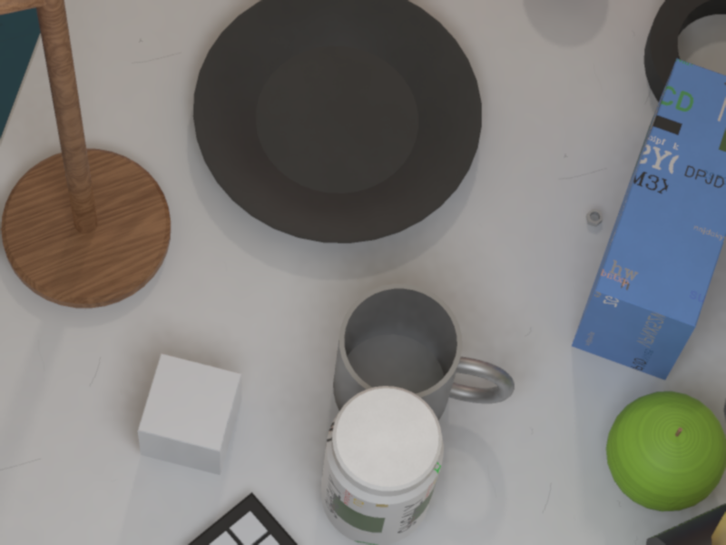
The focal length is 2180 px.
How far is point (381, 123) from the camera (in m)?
1.428
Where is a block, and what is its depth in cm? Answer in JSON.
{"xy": [190, 413], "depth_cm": 129.9}
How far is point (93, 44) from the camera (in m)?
1.442
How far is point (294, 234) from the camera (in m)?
1.381
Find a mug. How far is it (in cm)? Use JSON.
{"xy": [409, 351], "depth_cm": 137.1}
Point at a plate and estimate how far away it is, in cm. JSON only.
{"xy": [338, 116], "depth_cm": 142.8}
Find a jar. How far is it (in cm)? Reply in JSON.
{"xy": [381, 465], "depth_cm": 122.3}
